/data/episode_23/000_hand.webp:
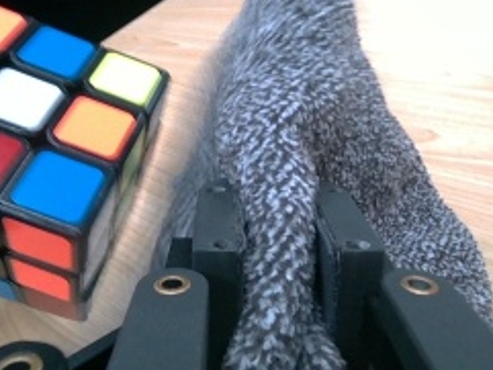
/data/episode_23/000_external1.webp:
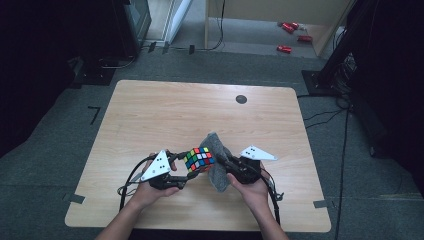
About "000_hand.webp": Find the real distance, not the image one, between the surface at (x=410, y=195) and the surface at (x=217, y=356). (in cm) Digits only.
8.9
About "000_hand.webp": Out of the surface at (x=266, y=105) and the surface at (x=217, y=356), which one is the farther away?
surface at (x=266, y=105)
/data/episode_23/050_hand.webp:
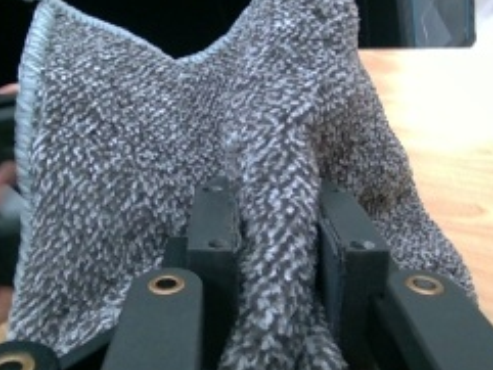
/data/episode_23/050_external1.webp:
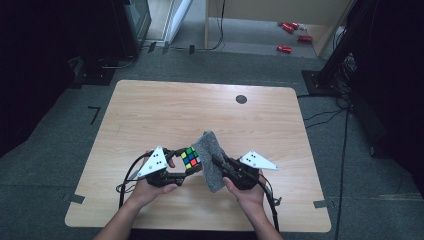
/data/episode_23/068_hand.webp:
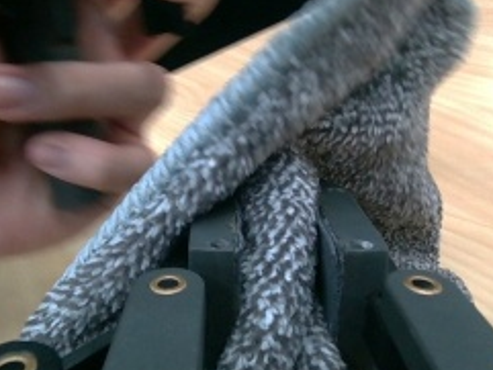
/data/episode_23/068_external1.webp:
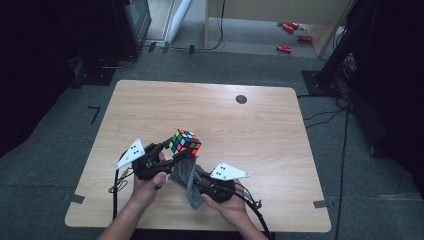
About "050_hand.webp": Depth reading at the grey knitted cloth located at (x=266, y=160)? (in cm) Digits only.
9.1
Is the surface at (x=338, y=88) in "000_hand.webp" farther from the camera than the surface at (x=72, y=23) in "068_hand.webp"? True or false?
False.
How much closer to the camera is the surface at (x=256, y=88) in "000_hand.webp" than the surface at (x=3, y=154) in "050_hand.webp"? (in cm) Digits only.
6.3
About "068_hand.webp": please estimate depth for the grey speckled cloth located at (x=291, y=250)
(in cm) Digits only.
8.4
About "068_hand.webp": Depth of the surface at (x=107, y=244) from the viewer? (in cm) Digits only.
8.4
